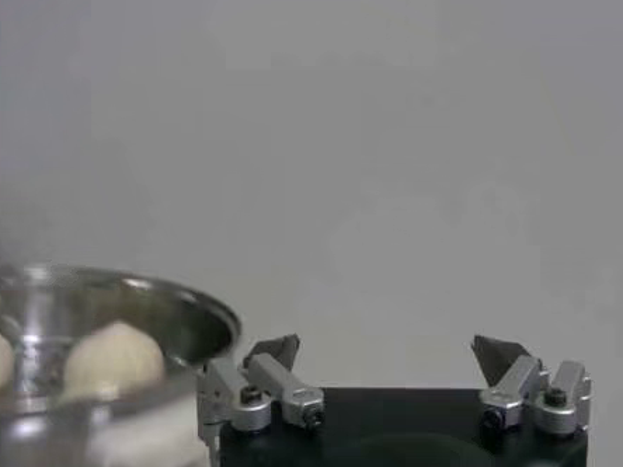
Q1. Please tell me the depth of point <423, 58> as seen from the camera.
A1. Around 20.5 in.

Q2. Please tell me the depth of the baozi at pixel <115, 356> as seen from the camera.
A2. Around 15.6 in.

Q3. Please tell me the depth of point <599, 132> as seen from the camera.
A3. Around 16.3 in.

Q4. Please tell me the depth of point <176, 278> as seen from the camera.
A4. Around 29.5 in.

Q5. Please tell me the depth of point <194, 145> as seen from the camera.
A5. Around 28.8 in.

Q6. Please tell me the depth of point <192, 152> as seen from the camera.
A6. Around 28.8 in.

